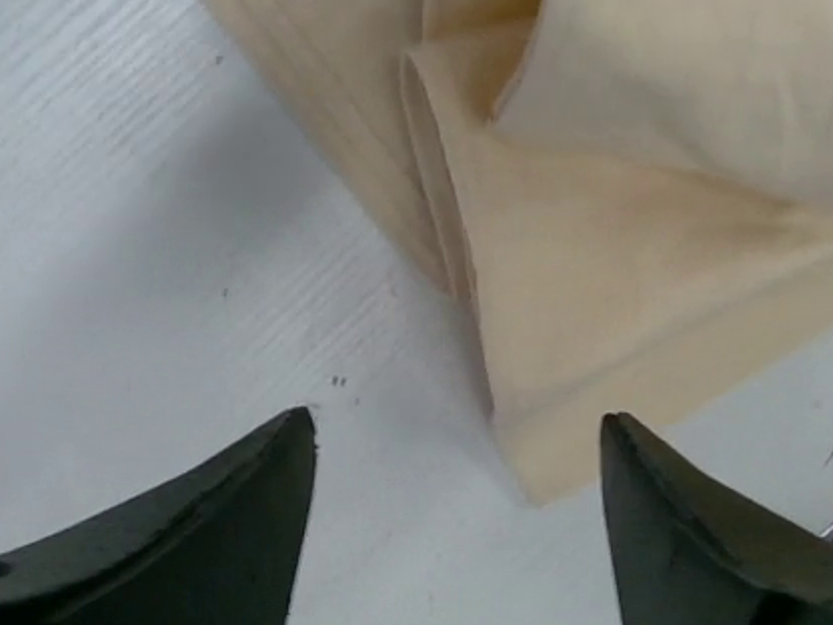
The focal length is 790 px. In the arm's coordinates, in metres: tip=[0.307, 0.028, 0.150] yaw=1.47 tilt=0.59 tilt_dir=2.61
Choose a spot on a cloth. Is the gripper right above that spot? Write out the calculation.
Cloth: pixel (781, 9)
Where the gripper would land: (369, 253)
Gap right in the picture ~ 0.087 m
Gap up in the picture ~ 0.076 m
Picture right, in the arm's axes = (cos(yaw), sin(yaw)) = (cos(1.47), sin(1.47)) = (0.101, 0.995)
Picture up, in the arm's axes = (-sin(yaw), cos(yaw)) = (-0.995, 0.101)
Move = gap right * picture right + gap up * picture up = 0.087 * (0.101, 0.995) + 0.076 * (-0.995, 0.101) = (-0.067, 0.094) m
Goal = tip + move = (0.307, 0.028) + (-0.067, 0.094) = (0.240, 0.122) m
Length of the move = sqrt((-0.067)**2 + 0.094**2) = 0.115 m
Lined up (within 0.02 m)? 0.115 >= 0.02, so no
